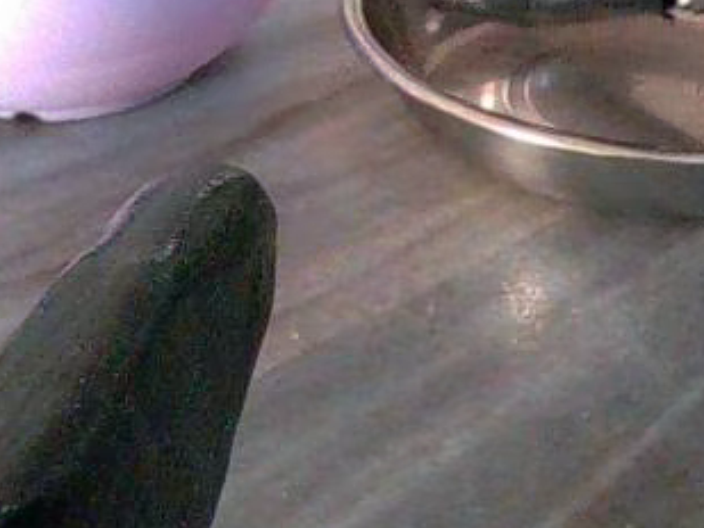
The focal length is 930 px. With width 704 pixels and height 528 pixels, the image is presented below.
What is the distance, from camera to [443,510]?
147 millimetres

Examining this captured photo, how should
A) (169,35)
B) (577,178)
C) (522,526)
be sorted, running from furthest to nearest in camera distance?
1. (169,35)
2. (577,178)
3. (522,526)

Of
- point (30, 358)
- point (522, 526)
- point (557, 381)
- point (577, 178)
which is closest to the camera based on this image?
point (30, 358)

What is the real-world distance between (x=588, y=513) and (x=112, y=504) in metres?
0.10

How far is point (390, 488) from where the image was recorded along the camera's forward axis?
15.1cm

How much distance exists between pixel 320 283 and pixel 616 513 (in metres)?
0.07

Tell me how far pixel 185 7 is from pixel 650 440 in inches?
5.66

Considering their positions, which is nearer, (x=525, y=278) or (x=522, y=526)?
(x=522, y=526)

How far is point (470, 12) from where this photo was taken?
0.24 metres

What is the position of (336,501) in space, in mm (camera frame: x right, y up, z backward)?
(-2, -36, -149)

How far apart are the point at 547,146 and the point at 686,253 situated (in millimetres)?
37

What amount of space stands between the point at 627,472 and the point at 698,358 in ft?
0.10

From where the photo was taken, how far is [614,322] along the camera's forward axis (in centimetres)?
17.6

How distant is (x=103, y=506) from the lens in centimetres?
6.7

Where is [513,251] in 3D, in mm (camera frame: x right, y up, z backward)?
(34, 3, -194)

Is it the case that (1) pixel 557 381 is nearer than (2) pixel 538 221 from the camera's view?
Yes

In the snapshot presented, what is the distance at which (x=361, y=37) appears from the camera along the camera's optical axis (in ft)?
0.69

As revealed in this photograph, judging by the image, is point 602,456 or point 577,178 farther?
point 577,178

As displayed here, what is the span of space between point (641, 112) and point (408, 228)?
0.251ft

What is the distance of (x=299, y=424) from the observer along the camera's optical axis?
0.16 m

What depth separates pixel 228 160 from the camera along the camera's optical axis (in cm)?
22.5

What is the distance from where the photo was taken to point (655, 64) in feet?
0.82

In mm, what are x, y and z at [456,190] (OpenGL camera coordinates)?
(24, 17, -211)
